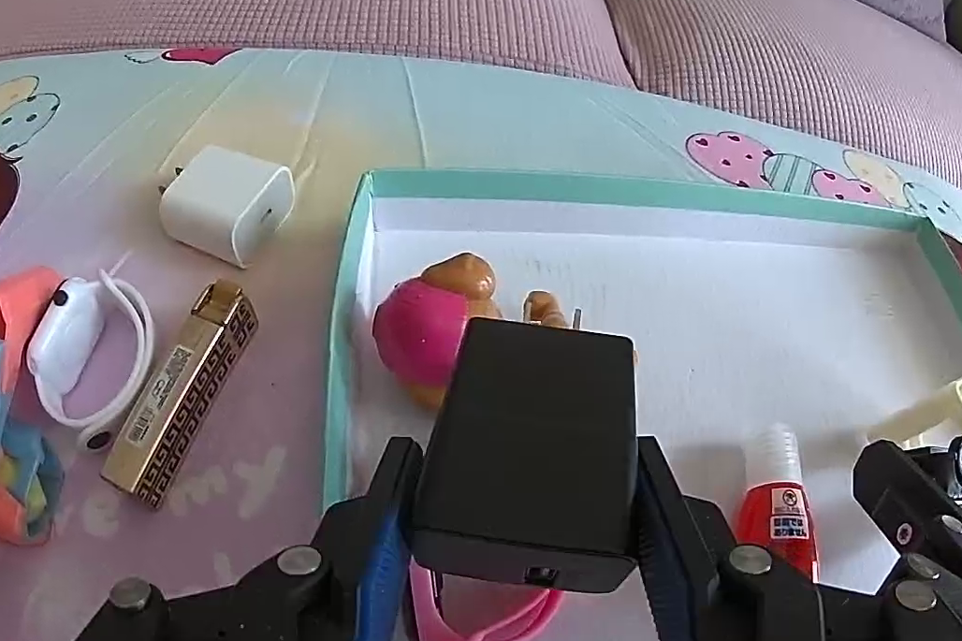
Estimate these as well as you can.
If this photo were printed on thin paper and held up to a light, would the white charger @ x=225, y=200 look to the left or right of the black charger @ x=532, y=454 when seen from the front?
left
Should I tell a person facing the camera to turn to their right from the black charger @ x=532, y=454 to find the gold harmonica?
yes
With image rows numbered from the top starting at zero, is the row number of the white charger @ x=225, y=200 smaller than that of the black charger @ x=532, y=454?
yes
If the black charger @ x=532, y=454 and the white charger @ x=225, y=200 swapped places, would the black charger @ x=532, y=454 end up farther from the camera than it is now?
yes
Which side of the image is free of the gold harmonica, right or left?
right
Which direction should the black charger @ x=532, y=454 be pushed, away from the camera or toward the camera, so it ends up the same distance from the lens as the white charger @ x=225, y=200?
away from the camera
